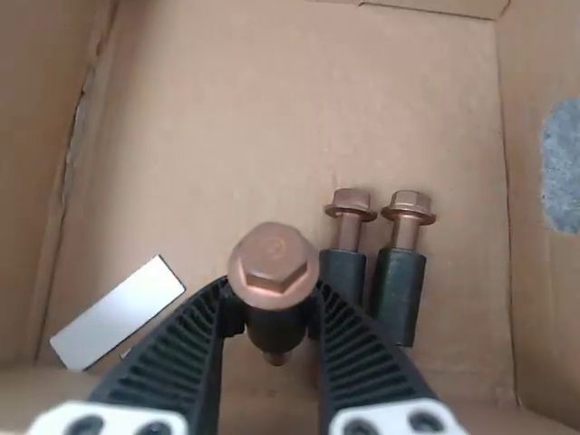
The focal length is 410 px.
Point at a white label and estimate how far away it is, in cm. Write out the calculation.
Pixel: (117, 314)
Opposite edges: (102, 296), (132, 334)
Size in pixels = √((132 - 102)² + (334 - 296)²) = 48 px
Real size ≈ 1.9 cm
Distance from the camera = focal length × real size / size in pixels = 410 × 1.9 / 48 = 16.2 cm
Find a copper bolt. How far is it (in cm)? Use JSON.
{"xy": [272, 265], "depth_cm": 9.7}
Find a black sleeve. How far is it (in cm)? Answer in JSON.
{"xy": [272, 333], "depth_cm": 11.7}
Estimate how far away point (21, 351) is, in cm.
14.4
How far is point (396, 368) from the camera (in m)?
0.090
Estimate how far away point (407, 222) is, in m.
0.159
